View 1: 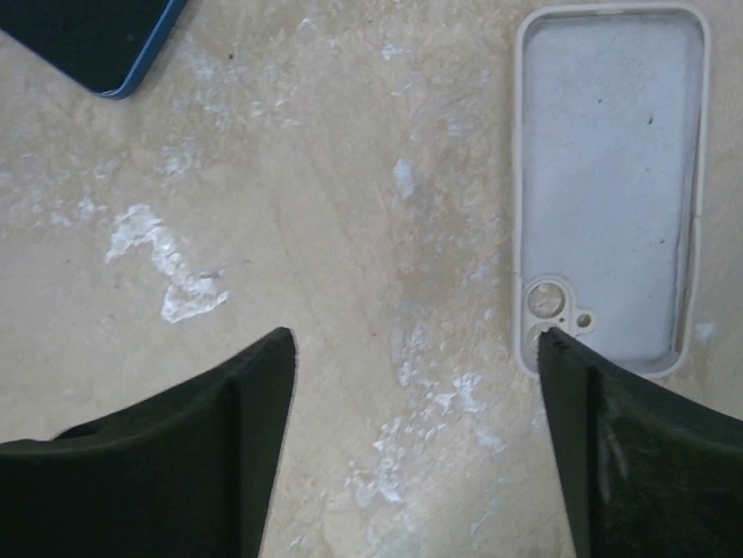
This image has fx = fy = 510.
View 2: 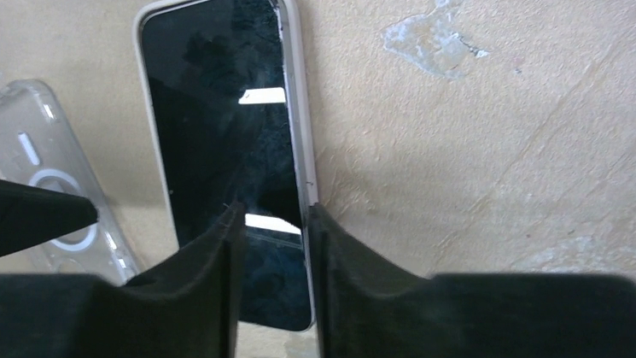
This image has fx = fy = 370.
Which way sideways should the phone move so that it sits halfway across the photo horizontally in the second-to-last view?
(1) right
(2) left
(1)
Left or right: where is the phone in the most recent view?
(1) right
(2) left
(2)
